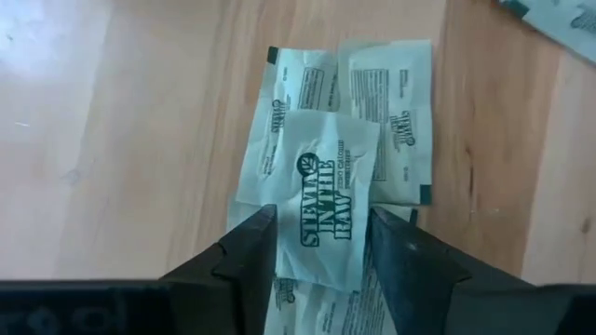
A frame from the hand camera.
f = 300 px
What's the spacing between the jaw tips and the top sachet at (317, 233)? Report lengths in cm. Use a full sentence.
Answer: From the fingertips, the distance to the top sachet at (317, 233) comes to 0.5 centimeters.
